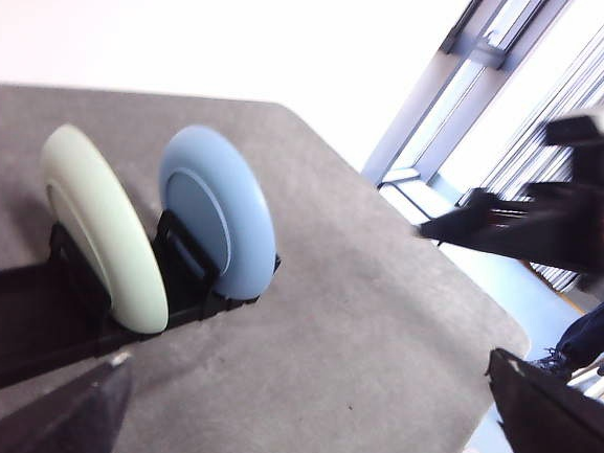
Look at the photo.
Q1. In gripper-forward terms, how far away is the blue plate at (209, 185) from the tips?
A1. 34.5 centimetres

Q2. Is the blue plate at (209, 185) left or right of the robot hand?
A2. Left

